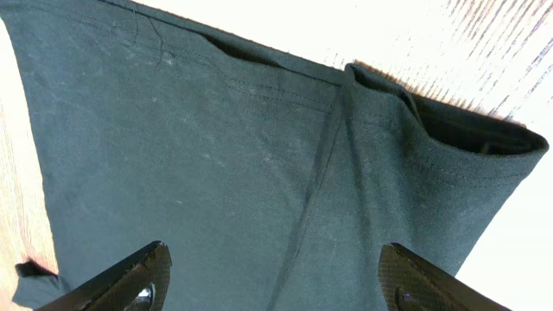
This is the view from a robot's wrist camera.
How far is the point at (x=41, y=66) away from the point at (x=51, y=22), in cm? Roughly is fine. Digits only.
4
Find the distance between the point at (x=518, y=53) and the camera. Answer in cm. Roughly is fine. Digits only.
12
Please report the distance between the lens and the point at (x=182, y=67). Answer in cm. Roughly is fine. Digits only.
18
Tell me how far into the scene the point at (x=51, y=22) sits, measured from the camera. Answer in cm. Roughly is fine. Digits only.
21
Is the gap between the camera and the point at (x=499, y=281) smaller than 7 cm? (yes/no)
No.
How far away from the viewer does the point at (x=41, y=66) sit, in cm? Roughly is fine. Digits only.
23
